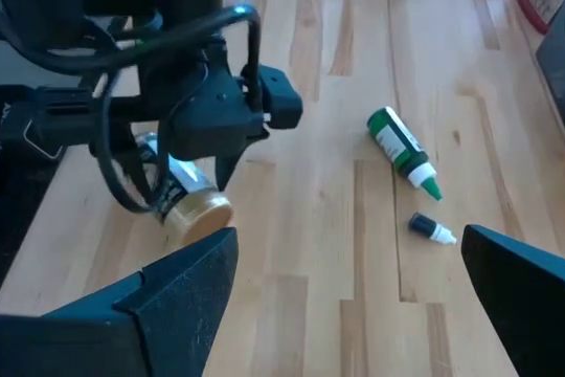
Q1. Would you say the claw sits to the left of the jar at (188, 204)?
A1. no

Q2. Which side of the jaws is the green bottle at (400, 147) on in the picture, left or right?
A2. right

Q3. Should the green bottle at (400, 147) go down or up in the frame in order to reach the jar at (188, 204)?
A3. down

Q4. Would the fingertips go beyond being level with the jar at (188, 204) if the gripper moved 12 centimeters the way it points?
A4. no

